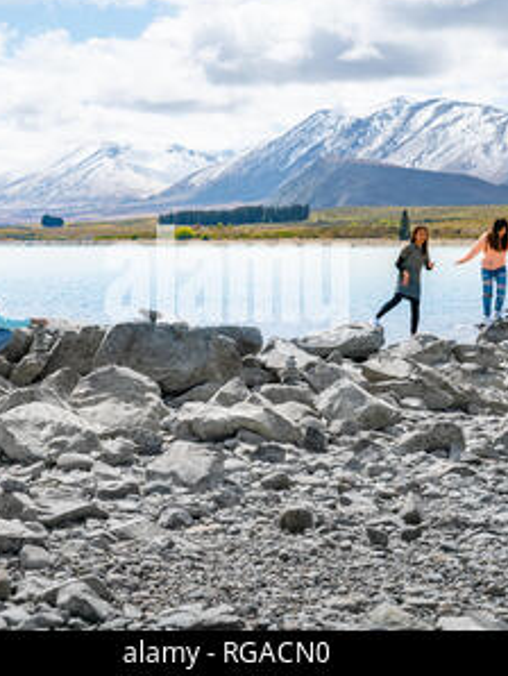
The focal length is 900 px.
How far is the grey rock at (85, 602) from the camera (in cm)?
484.4
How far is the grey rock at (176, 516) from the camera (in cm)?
654.3
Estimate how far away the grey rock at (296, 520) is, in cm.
635.9
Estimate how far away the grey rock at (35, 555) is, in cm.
559.4
